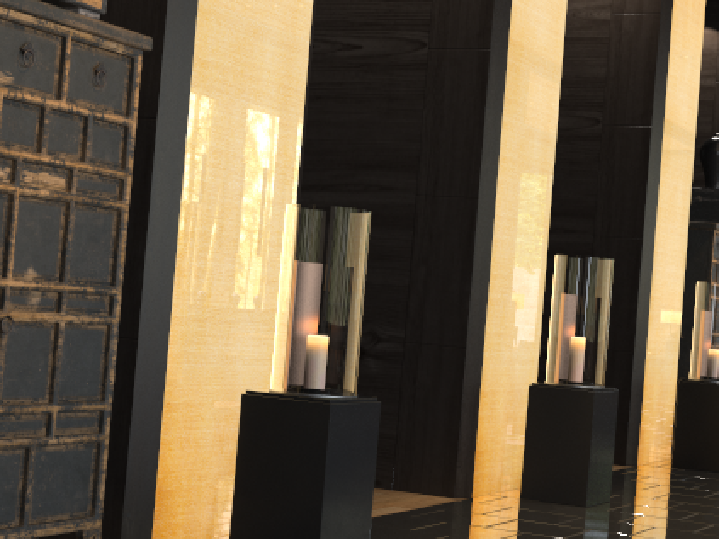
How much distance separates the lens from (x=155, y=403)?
5.80 m

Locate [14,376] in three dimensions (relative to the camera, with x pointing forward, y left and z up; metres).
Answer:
(5.02, 1.11, -0.35)

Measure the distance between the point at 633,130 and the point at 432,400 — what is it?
353cm

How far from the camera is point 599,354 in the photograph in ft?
27.7

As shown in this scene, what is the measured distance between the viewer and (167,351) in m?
5.82

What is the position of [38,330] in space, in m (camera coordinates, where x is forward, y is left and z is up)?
(5.11, 1.06, -0.20)

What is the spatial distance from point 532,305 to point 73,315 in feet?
14.0

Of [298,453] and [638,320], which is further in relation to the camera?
[638,320]

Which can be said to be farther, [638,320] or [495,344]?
[638,320]

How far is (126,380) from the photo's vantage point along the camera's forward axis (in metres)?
5.76

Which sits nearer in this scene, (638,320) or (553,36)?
(553,36)

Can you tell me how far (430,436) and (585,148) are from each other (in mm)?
3567

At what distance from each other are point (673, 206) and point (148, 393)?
6496 mm

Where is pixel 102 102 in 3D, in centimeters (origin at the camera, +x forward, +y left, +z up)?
(532, 88, 58)

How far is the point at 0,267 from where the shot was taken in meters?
4.94

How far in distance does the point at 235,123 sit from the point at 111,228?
0.92 metres

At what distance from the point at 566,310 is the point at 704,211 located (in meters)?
4.47

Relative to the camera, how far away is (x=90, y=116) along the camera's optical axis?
17.2 ft

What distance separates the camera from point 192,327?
595cm

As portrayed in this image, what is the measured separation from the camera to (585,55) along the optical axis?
11219 mm

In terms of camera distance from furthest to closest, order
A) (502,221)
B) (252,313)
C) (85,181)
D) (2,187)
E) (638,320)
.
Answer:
(638,320) → (502,221) → (252,313) → (85,181) → (2,187)

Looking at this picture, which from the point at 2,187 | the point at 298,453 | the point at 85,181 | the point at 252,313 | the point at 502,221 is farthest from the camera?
the point at 502,221

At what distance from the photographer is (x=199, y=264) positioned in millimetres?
5968
